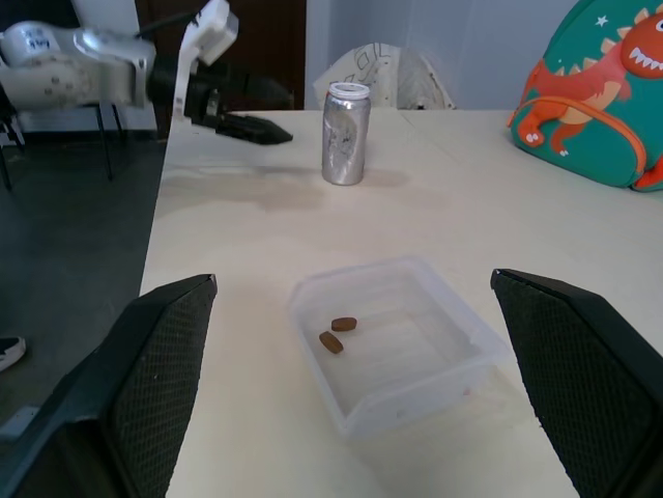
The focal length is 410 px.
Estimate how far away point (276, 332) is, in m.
0.287
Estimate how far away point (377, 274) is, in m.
0.318
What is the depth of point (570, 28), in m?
0.590
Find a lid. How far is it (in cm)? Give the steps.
Pixel: (342, 90)
Endpoints: (329, 90), (369, 90)
Size in the image = 369 - 329 = 40 px
Actual size ≈ 4.3 cm
Distance = focal length · actual size / size in the image = 410 · 4.3 / 40 = 44.1 cm
